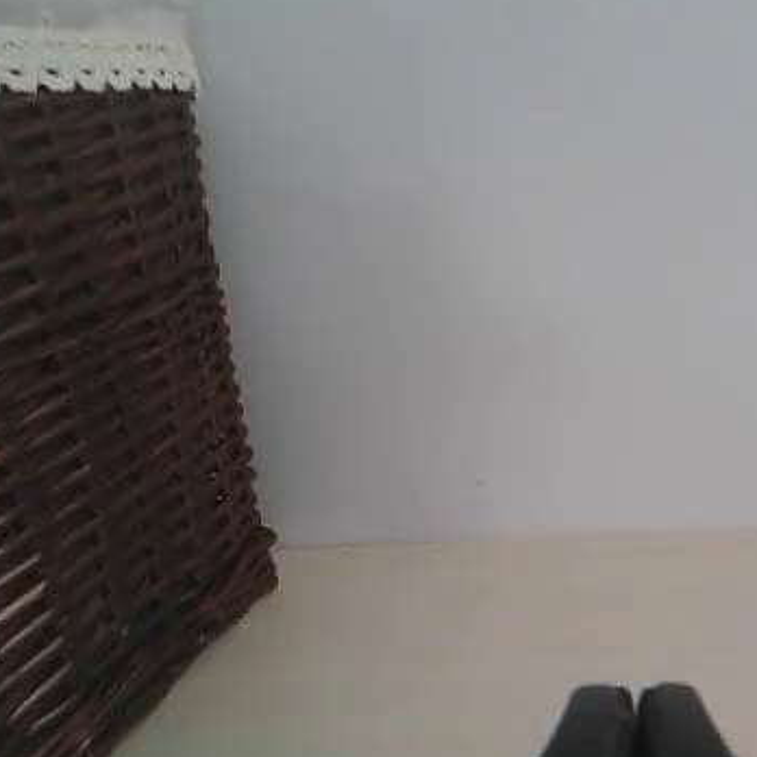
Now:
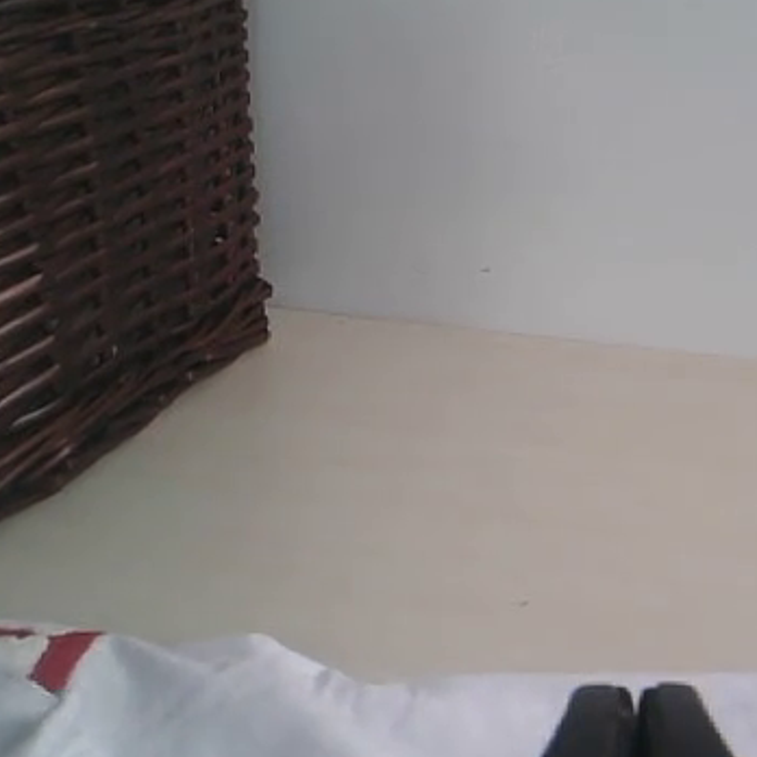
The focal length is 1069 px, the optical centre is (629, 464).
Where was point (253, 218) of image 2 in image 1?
[250, 474]
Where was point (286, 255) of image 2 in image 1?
[286, 499]
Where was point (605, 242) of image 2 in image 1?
[589, 441]
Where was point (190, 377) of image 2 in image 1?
[203, 640]
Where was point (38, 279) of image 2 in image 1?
[43, 585]
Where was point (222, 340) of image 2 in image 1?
[232, 596]
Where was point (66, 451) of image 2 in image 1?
[86, 743]
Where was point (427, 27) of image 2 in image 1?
[392, 275]
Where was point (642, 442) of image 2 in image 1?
[651, 637]
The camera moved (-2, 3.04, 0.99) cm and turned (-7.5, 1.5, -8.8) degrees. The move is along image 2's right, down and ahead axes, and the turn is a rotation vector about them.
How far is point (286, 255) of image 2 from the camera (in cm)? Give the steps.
In image 1: (286, 499)
Lens distortion: small
With the camera's turn undone = (286, 499) rotated by (7.5, -1.5, 8.8) degrees = (262, 303)
Parallax in y = 303 - 255 = 48 px
Pixels from centre = 303 - 464 = -161 px
Depth = (focal length * move down - pixels from centre * move ahead) / parallax = (1069 * 3.04 - (-161) * 0.99) / 48 = (3249.76 - (-159.39)) / 48 = 3409.15 / 48 = 71.0 cm
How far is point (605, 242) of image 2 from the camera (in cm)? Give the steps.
In image 1: (589, 441)
Lens distortion: small
With the camera's turn undone = (589, 441) rotated by (7.5, -1.5, 8.8) degrees = (575, 292)
Parallax in y = 292 - 242 = 50 px
Pixels from centre = 292 - 464 = -172 px
Depth = (focal length * move down - pixels from centre * move ahead) / parallax = (1069 * 3.04 - (-172) * 0.99) / 50 = (3249.76 - (-170.28)) / 50 = 3420.04 / 50 = 68.4 cm
